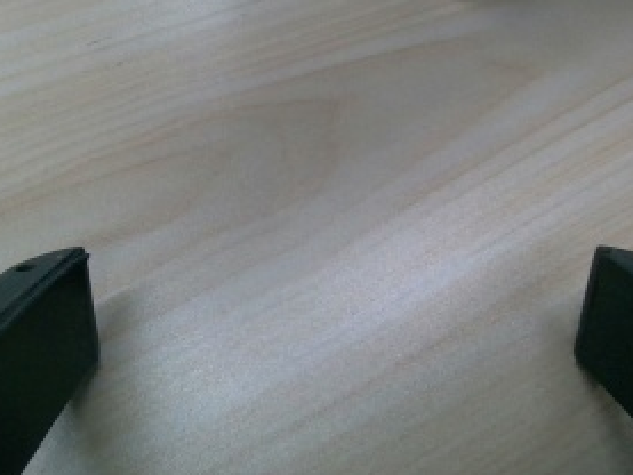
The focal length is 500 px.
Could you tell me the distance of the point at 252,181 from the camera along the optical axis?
11.4 centimetres

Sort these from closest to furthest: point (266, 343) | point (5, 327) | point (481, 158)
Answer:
point (5, 327)
point (266, 343)
point (481, 158)

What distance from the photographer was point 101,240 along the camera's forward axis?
10.6 cm

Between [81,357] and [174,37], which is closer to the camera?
[81,357]

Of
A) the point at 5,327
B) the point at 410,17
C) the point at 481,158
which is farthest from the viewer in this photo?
the point at 410,17

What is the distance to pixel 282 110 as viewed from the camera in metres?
0.12

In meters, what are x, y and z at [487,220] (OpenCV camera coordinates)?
(0.038, -0.004, 0.113)

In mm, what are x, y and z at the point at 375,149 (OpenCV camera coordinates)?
(14, -21, 120)

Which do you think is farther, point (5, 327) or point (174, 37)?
point (174, 37)

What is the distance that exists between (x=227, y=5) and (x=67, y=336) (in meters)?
0.11

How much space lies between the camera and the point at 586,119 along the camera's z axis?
128 mm

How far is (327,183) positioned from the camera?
11.5 cm

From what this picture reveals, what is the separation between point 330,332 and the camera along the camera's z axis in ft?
0.33

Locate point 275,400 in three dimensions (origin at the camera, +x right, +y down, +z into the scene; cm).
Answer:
(-0.8, 3.1, 9.3)

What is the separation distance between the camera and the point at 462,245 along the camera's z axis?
0.11 m

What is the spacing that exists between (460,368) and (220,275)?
51 millimetres

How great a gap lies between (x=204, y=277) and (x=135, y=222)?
0.82 inches

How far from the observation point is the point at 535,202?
4.56 inches

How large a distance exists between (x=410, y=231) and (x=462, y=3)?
78 mm

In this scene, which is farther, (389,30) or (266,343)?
(389,30)

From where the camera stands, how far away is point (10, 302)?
0.06 m
